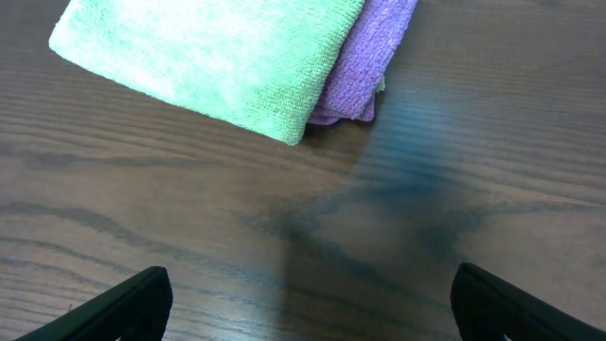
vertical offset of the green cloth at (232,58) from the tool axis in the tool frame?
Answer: The up/down offset of the green cloth at (232,58) from the tool axis, in the gripper frame, is 56 mm up.
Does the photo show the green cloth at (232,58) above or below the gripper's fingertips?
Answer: The green cloth at (232,58) appears above the gripper's fingertips in the photo.
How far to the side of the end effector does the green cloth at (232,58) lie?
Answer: The off-center distance of the green cloth at (232,58) from the gripper centerline is 35 mm left.
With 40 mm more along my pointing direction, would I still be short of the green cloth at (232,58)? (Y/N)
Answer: Y
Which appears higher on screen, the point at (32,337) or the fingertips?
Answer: In the photo, the fingertips appear higher than the point at (32,337).
